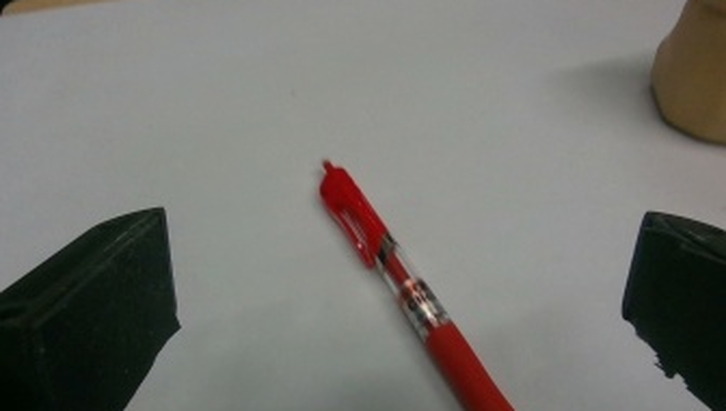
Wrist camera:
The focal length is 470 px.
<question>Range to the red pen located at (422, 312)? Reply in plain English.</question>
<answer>Along the camera's viewing axis, the red pen located at (422, 312) is 6.1 inches out.</answer>
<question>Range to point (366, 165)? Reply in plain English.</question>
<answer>Along the camera's viewing axis, point (366, 165) is 8.8 inches out.</answer>
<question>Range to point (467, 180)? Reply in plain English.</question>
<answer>Along the camera's viewing axis, point (467, 180) is 8.5 inches out.</answer>
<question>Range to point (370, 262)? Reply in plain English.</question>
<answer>Along the camera's viewing axis, point (370, 262) is 7.1 inches out.</answer>
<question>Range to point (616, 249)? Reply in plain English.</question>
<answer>Along the camera's viewing axis, point (616, 249) is 7.4 inches out.</answer>
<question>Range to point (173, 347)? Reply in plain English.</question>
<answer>Along the camera's viewing axis, point (173, 347) is 6.3 inches out.</answer>
